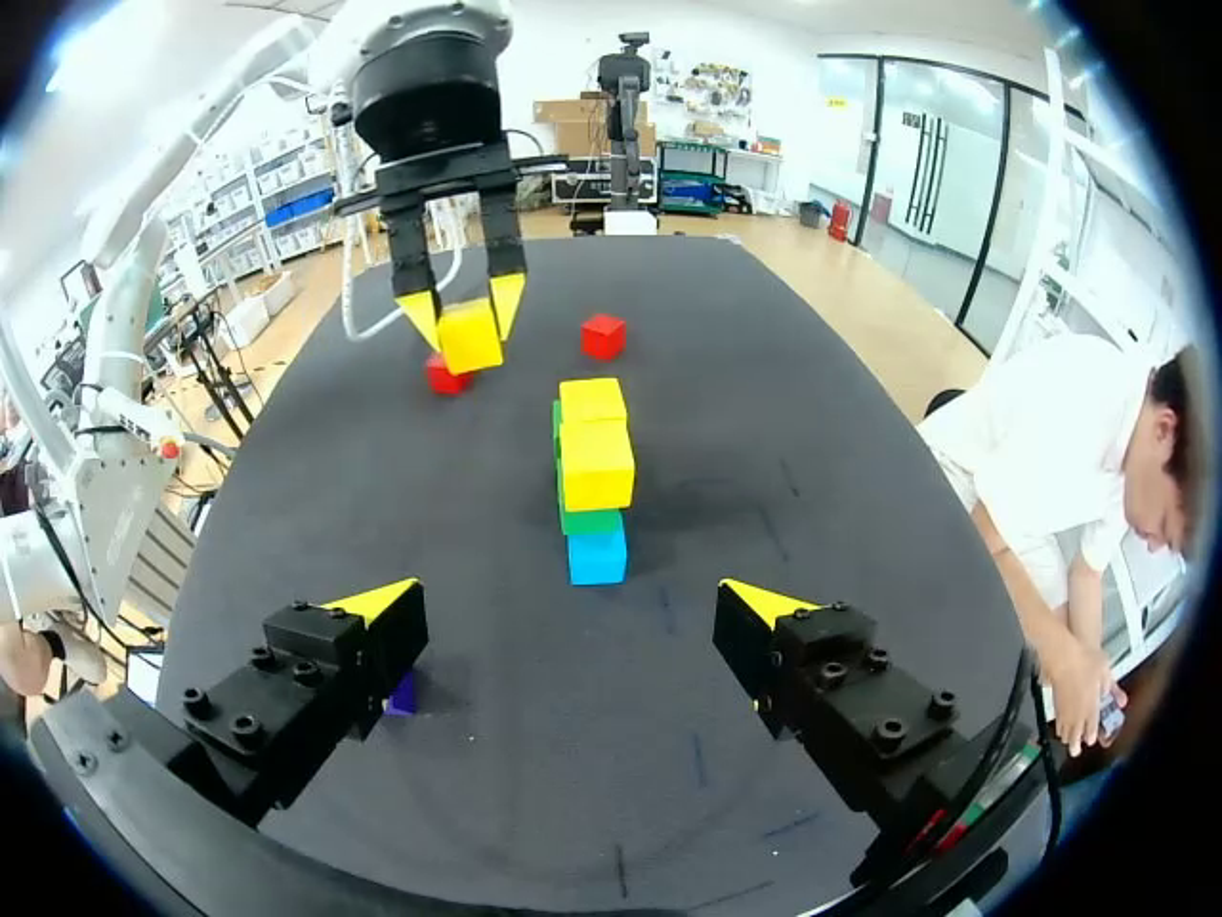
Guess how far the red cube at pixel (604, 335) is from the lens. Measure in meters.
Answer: 0.354 meters.
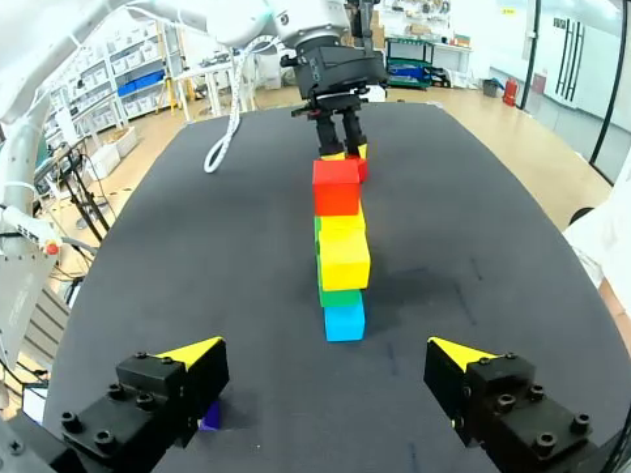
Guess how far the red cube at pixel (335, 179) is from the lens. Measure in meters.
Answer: 0.177 meters.
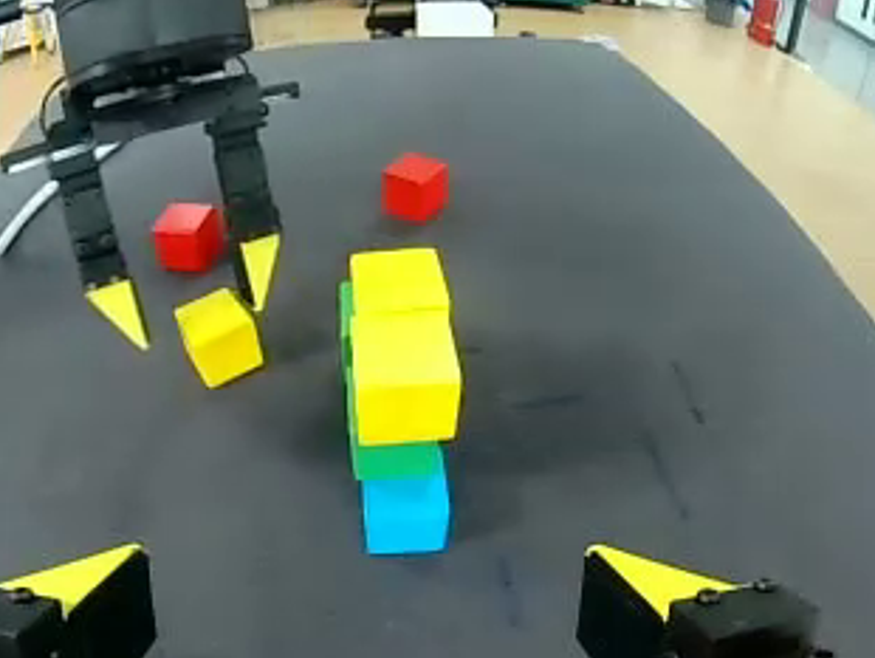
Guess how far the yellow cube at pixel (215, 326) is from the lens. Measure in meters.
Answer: 0.268 meters.
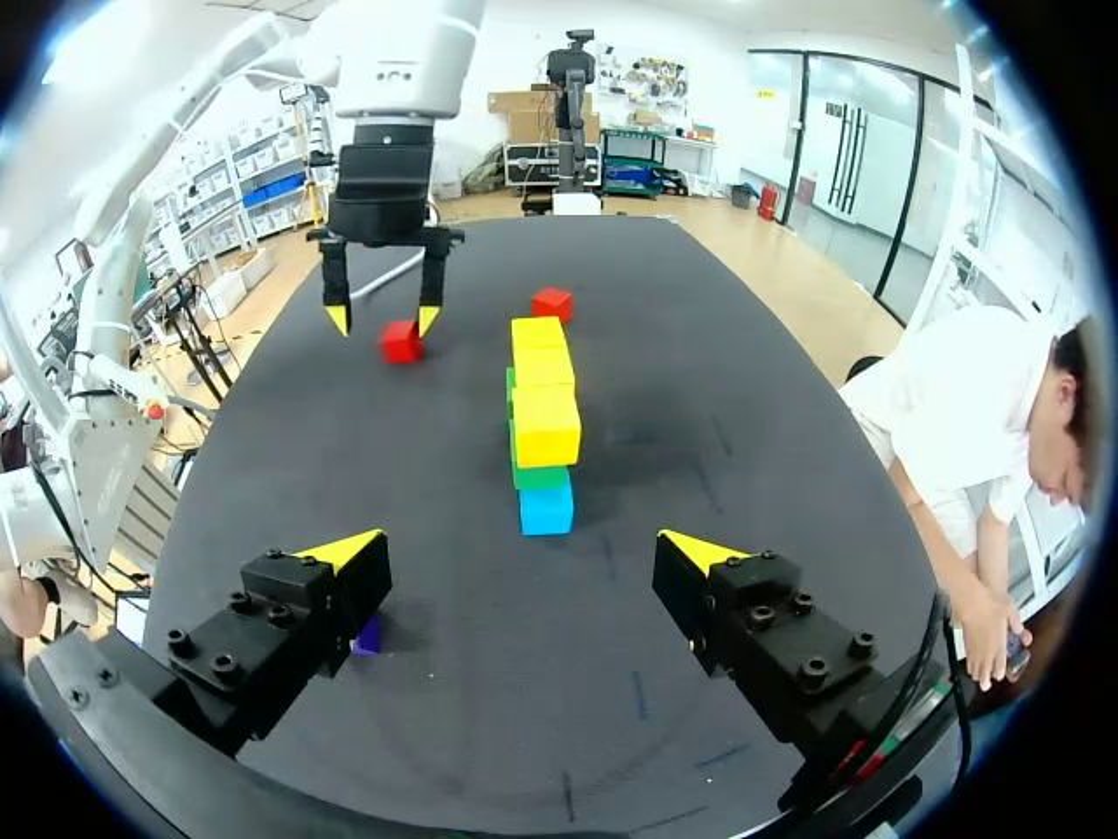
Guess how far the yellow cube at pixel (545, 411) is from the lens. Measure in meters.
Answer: 0.175 meters.
